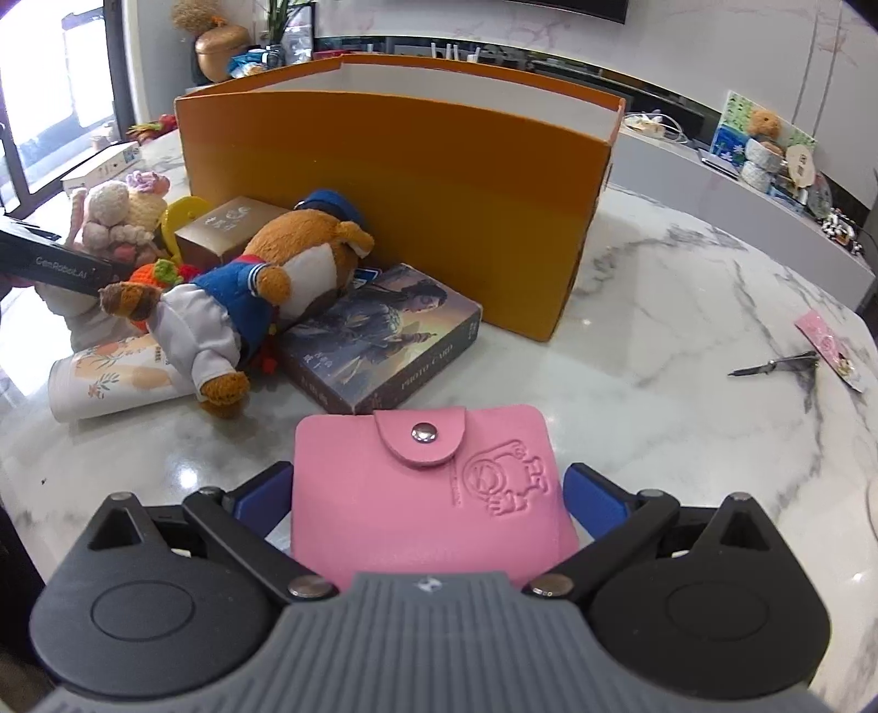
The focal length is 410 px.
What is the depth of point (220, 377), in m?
0.144
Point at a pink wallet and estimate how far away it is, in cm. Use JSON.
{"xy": [455, 488], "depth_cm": 12.4}
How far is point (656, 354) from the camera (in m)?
0.223
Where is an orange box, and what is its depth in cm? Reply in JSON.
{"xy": [473, 171], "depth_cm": 16.8}
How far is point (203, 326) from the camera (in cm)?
14.5
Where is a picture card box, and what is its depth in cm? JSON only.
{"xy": [364, 355], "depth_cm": 17.6}
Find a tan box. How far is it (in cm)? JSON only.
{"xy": [214, 238], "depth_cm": 20.0}
